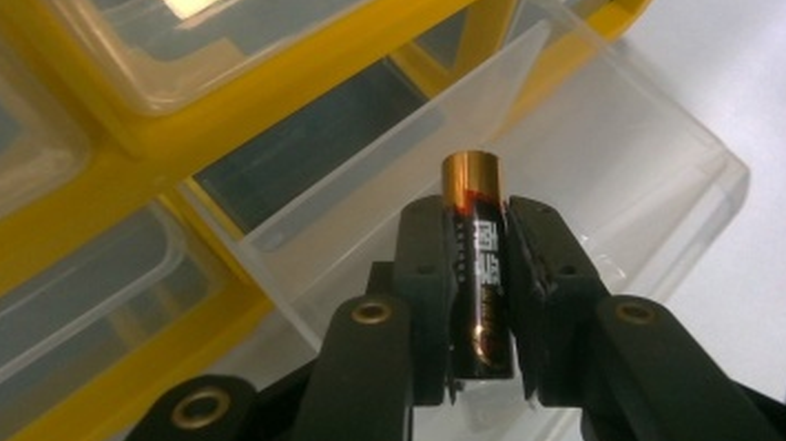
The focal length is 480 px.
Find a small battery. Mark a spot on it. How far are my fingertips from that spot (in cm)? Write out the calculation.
Where the fingertips would meet: at (470, 240), depth ≈ 11.4 cm
Small battery: at (472, 213), depth ≈ 9.2 cm
Ahead = object depth - fingertip depth = 9.2 - 11.4 = -2.2 cm
Right of the fingertips ≈ -0.1 cm
Down from the fingertips ≈ -0.6 cm
Total distance = √(ahead² + right² + down²) = √((-2.2)² + (-0.1)² + (-0.6)²) = 2.3 cm
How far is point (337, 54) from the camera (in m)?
0.114
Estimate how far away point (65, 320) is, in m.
0.100
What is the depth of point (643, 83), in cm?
14.3
